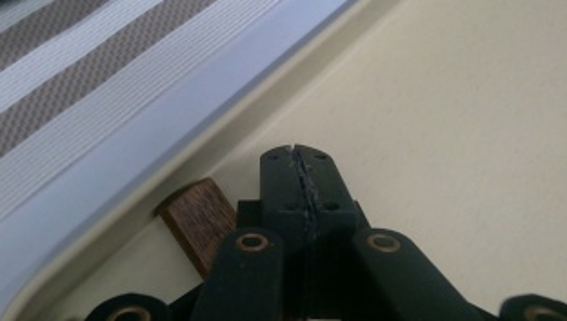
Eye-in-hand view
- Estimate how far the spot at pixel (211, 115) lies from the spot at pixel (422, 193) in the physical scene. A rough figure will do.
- The actual distance between the spot at pixel (422, 193) and the spot at pixel (211, 115) is close to 7 centimeters.
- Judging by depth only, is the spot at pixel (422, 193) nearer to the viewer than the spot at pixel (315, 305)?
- No
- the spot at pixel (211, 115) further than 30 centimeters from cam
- No
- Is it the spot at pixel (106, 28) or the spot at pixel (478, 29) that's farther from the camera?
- Between the spot at pixel (106, 28) and the spot at pixel (478, 29), the greater distance from the camera belongs to the spot at pixel (478, 29).
